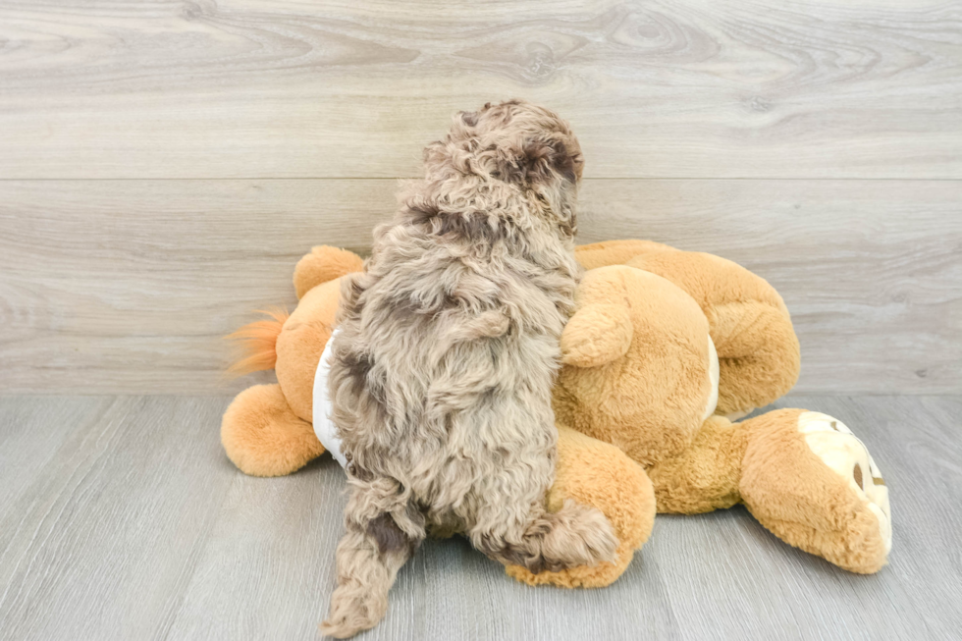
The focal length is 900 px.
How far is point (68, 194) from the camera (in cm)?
79.2
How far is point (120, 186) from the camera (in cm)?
78.8
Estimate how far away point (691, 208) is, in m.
0.793
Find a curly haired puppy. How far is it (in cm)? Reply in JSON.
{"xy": [462, 360], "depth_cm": 58.9}
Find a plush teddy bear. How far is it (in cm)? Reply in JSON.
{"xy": [623, 407], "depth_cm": 64.0}
